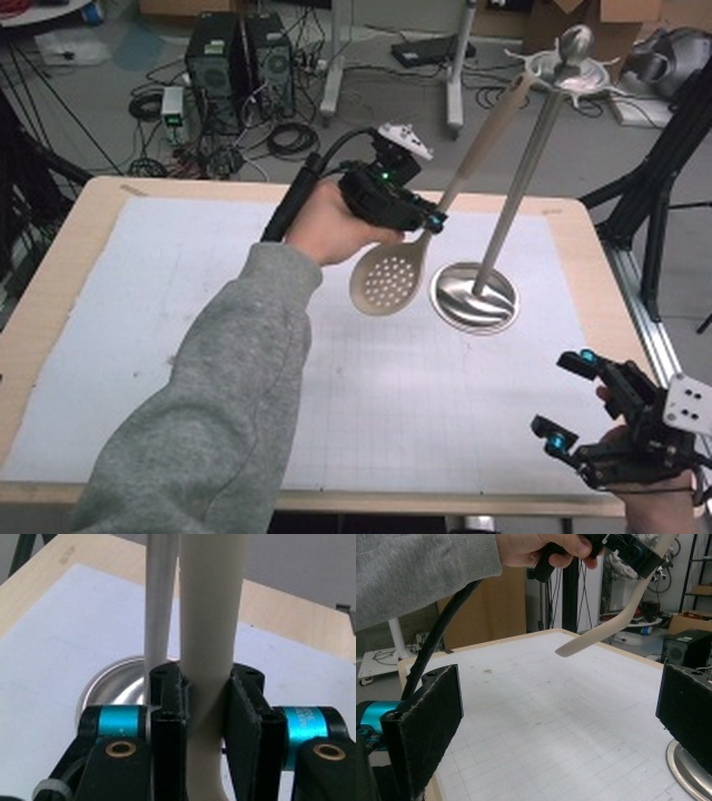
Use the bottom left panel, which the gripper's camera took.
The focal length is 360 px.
Seen from the camera, the point at 330,733 lies at a depth of 7.8 centimetres.
Between the point at 83,622 and the beige handle @ 212,603, the one lying at greater depth is the point at 83,622.
Weighing the point at 259,586 against the point at 307,720 for camera distance, the nearer is the point at 307,720.
From the camera's viewpoint, the closer of the point at 176,770 and the point at 128,667 is the point at 176,770.
